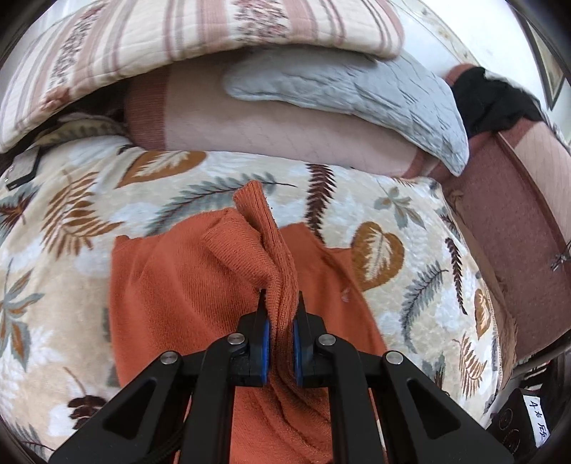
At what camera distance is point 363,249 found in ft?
1.134

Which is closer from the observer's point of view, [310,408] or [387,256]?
[310,408]

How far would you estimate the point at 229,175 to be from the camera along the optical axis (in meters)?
0.344

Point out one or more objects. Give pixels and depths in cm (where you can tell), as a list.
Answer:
- leaf-patterned blanket (71, 213)
- grey pillow (357, 89): 29.0 cm
- striped quilt (178, 39)
- pink cushion (268, 131): 39.1 cm
- brownish cover (517, 232)
- orange knit garment (178, 285)

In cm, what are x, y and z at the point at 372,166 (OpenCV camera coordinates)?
(23.7, -19.0, 51.4)

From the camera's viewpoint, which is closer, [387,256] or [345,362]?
[345,362]

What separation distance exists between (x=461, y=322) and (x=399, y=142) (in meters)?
0.457

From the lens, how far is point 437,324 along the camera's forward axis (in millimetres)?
310

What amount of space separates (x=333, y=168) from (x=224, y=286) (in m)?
0.417

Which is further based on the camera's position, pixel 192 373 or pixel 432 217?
pixel 432 217

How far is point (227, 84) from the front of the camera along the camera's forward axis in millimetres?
270

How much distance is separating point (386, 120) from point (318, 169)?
0.179 m

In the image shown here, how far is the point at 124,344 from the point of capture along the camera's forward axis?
0.135 metres

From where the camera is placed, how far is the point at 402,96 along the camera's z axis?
0.994 feet

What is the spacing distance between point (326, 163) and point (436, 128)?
0.928 ft

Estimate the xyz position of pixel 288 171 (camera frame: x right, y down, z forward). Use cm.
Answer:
(1.5, -12.7, 39.7)

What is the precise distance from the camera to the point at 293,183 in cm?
38.0

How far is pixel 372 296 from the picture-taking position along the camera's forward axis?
30.3cm
